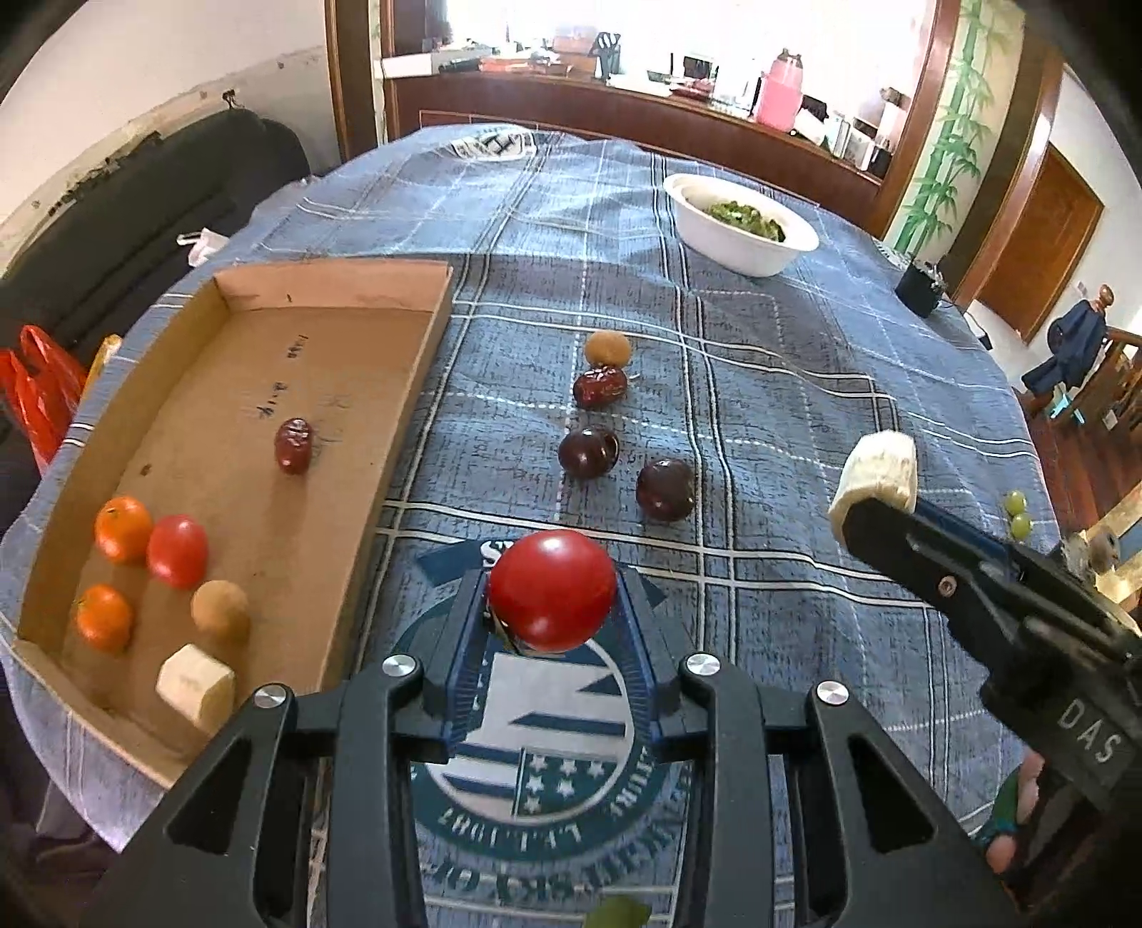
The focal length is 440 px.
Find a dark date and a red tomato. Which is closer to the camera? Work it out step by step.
Dark date: at (597, 387), depth ≈ 22.6 cm
Red tomato: at (553, 584), depth ≈ 10.3 cm
Depths: 10.3 < 22.6
Closer to the camera: red tomato
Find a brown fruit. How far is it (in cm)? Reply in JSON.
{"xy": [220, 604], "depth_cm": 13.6}
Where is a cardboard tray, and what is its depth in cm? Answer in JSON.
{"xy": [330, 343], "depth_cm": 25.0}
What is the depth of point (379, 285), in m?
0.260
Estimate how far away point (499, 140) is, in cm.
46.6
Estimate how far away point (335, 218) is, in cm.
35.1
